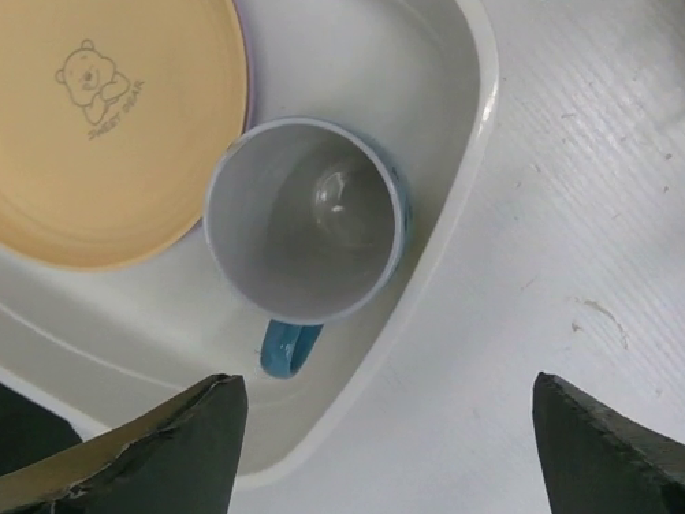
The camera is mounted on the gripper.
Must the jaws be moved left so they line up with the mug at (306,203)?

yep

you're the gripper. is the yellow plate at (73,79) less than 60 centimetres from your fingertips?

yep

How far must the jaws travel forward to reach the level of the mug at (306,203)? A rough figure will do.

7 inches

